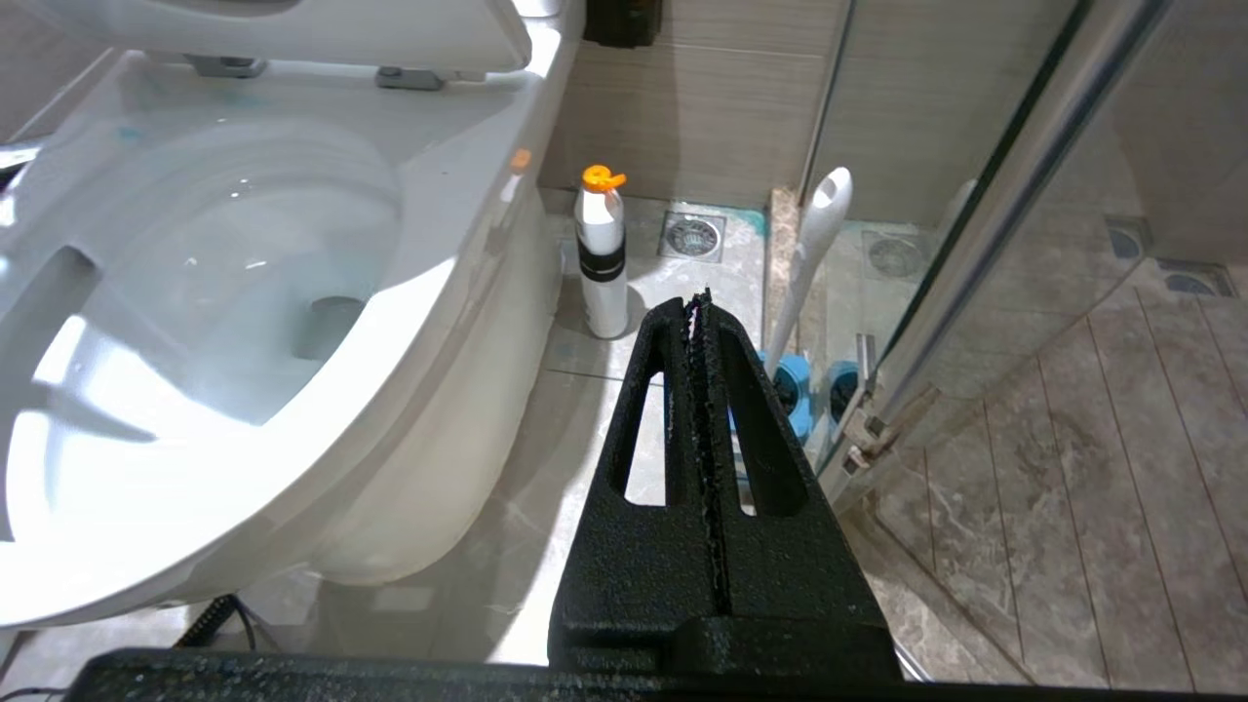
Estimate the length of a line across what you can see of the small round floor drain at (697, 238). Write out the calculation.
Actual size ≈ 8.0 cm
Edge pixels: (667, 238), (719, 238)
Apparent size = 719 - 667 = 52 px
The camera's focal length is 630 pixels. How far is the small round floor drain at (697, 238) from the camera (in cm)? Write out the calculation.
Distance = focal length × actual size / apparent size = 630 × 8.0 / 52 = 96.9 cm
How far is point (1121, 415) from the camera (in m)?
0.781
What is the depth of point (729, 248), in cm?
95.6
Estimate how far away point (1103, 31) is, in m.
0.218
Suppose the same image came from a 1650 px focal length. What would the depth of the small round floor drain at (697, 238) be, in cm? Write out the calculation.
Distance = focal length × actual size / apparent size = 1650 × 8.0 / 52 = 253.8 cm
